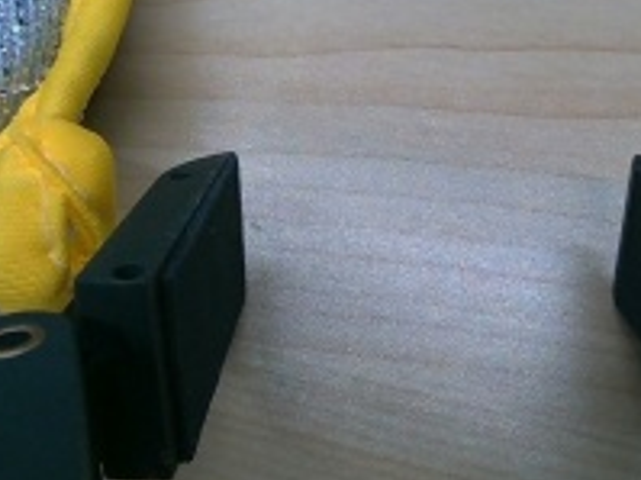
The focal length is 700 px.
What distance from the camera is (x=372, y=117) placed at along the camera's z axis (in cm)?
12.4

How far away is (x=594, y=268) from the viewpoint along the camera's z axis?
11.0cm

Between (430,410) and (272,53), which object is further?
(272,53)

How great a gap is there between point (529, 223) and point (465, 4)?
4.8 centimetres

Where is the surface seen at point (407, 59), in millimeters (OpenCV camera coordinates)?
(17, -34, 129)

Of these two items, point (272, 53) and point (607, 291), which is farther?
point (272, 53)

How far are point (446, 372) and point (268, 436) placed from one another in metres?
0.028

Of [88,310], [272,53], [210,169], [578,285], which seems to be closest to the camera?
[88,310]

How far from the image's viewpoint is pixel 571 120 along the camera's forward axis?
0.398 feet

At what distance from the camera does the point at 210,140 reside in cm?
12.5

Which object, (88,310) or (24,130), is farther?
(24,130)

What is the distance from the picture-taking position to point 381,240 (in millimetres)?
115

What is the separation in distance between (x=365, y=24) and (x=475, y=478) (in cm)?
8.3

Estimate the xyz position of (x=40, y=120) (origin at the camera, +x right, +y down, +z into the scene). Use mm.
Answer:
(-38, -17, 99)

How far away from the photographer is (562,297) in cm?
10.9

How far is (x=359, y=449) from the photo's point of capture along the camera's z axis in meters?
0.103

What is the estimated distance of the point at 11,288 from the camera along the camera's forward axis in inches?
3.81

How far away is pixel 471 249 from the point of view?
0.113 meters

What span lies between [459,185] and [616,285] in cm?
3.0

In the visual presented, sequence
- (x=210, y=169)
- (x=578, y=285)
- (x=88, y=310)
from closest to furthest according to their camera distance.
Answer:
(x=88, y=310) → (x=210, y=169) → (x=578, y=285)

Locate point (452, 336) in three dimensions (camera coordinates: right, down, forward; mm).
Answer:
(21, 15, 108)
